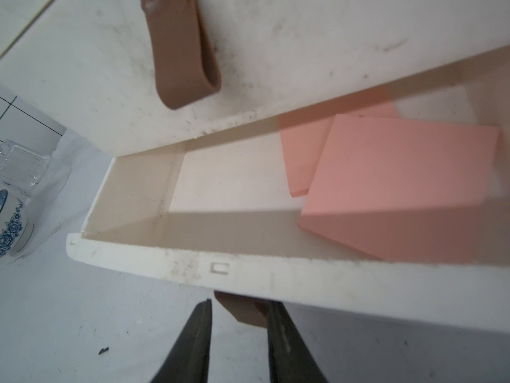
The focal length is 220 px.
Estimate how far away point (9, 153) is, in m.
0.36
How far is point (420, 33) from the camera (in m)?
0.07
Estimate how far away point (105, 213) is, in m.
0.17
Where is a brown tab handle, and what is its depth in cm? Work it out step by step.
Location: (187, 74)
Opposite edges: (153, 53), (210, 42)
Size in the image = √((210 - 153)² + (53 - 42)²) = 58 px
Physical size ≈ 2.0 cm
Distance = focal length · physical size / size in the image = 220 · 2.0 / 58 = 7.6 cm
